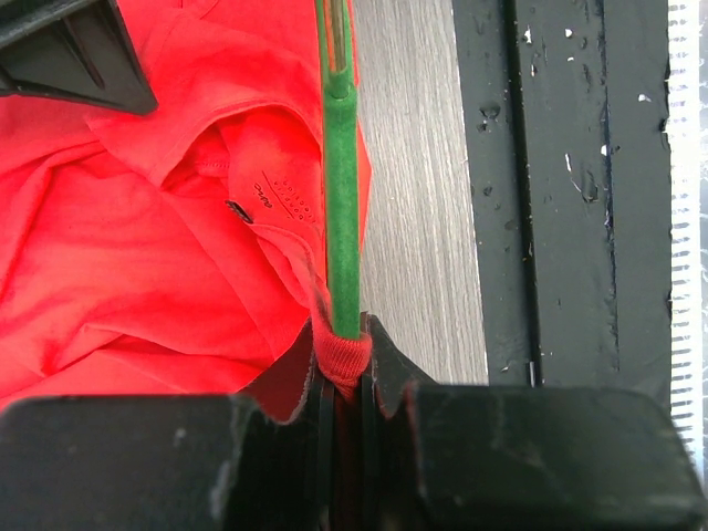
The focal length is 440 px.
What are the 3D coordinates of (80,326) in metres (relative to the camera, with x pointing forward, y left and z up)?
(0.311, 0.199, -0.043)

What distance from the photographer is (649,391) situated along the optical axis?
0.340m

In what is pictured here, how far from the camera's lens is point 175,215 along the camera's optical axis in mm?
304

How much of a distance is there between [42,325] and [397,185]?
274mm

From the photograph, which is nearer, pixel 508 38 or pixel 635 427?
pixel 635 427

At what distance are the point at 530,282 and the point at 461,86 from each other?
0.156 m

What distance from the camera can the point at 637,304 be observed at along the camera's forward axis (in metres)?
0.330

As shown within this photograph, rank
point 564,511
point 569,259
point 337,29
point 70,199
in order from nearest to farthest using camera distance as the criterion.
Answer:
point 564,511 < point 337,29 < point 70,199 < point 569,259

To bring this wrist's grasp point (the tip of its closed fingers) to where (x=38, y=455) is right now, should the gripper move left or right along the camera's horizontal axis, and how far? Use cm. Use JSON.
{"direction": "left", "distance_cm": 1.9}

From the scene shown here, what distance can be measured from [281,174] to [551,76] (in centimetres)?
20.5

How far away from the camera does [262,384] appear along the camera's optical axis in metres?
0.084

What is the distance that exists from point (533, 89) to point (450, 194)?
0.309 ft

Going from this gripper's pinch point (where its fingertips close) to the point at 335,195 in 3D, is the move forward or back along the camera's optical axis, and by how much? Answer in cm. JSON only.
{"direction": "back", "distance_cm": 5.6}

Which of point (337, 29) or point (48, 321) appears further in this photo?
point (48, 321)

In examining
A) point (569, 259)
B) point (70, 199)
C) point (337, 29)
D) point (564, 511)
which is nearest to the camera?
point (564, 511)

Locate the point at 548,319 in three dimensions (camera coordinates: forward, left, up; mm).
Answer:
(334, -149, -40)

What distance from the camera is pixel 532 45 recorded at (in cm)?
30.4

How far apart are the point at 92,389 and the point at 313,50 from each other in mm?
284

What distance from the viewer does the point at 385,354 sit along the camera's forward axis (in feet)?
0.334

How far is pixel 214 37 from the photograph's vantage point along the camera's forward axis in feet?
0.892

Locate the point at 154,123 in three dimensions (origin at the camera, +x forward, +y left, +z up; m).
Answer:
(0.275, 0.128, 0.092)

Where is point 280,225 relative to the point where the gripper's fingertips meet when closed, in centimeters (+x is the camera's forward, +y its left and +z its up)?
(10.3, 4.0, 4.3)

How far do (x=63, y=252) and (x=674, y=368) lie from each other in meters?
0.469

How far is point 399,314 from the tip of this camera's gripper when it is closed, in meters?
0.186

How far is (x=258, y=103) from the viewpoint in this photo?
259 mm

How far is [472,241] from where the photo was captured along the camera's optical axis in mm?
324
